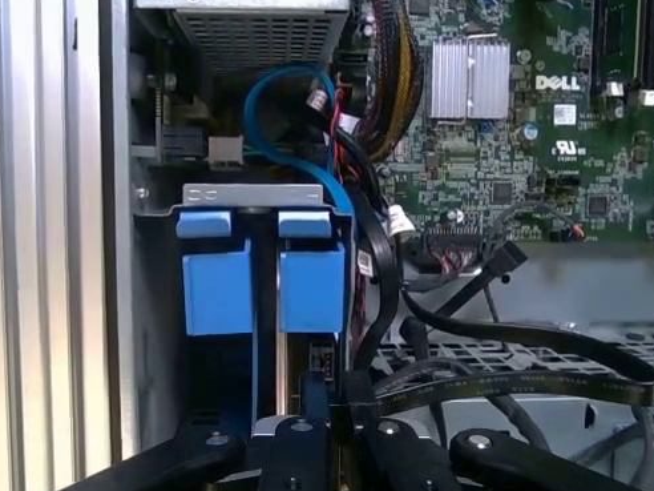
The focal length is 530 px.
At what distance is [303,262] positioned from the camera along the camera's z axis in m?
0.166

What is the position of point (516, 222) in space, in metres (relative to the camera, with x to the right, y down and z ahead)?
(0.110, -0.013, 0.314)

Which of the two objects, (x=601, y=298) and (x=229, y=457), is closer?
(x=229, y=457)

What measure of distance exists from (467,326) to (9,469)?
0.292 metres

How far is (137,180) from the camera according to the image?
160 millimetres

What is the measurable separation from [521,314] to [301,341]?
0.672 feet

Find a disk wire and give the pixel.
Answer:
(376, 306)

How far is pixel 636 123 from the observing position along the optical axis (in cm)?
31.4

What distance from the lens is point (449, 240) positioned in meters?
0.307

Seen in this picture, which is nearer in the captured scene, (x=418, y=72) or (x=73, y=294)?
(x=418, y=72)

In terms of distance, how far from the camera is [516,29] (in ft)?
0.984

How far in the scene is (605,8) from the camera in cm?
29.6

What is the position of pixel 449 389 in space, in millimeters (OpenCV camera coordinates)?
(42, 49, 184)

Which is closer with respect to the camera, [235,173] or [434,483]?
[434,483]

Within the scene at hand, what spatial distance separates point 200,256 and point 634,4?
26.4 centimetres

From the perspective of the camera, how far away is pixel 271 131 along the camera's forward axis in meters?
0.243

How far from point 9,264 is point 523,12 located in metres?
0.334

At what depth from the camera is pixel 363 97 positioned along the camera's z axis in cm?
27.0
